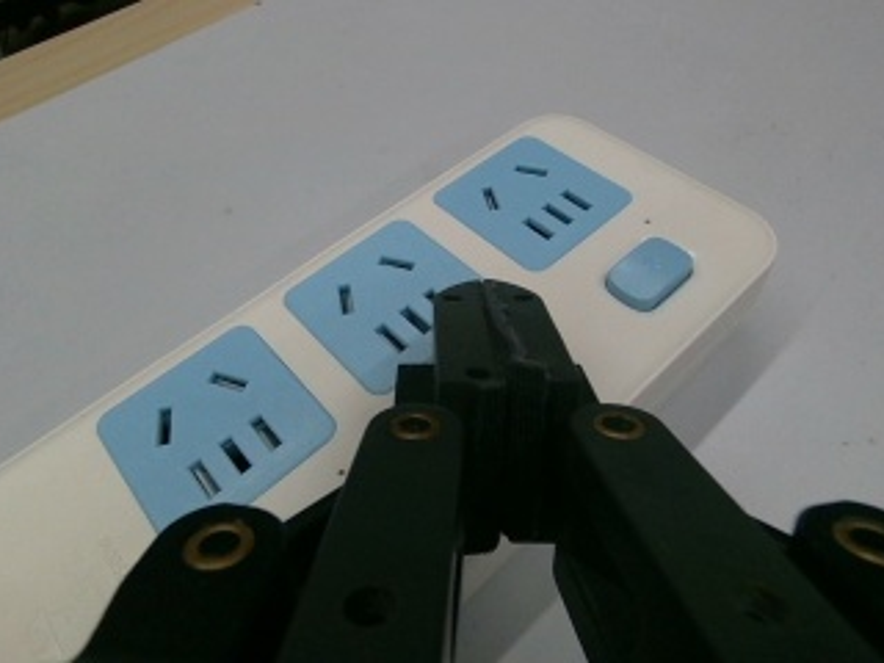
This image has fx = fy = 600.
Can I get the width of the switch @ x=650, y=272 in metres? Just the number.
0.012
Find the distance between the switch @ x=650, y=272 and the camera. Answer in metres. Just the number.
0.122
